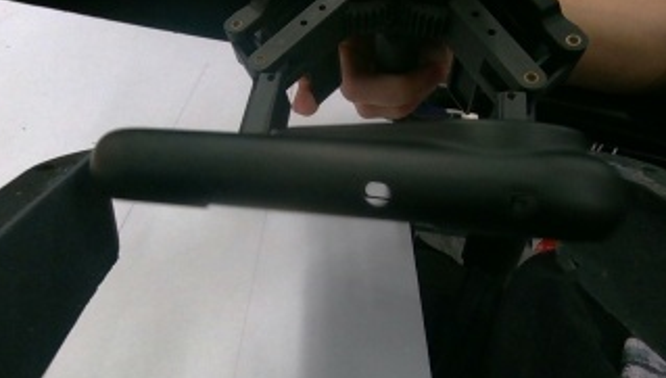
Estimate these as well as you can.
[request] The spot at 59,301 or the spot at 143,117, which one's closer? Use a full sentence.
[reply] Comparing how far the spot at 143,117 and the spot at 59,301 are from the camera, the nearer is the spot at 59,301.
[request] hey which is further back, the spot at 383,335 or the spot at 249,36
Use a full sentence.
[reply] Of the spot at 383,335 and the spot at 249,36, the one farther from the camera is the spot at 383,335.
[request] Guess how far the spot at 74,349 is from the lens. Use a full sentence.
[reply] From the viewpoint of this photo, the spot at 74,349 is 8.8 inches away.
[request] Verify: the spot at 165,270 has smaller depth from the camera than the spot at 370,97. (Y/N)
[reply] N
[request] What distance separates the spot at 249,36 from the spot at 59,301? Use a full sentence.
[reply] Between the spot at 249,36 and the spot at 59,301, the distance is 5.5 inches.
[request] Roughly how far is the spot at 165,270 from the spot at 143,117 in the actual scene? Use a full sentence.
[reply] The vector from the spot at 165,270 to the spot at 143,117 has a length of 6.6 inches.
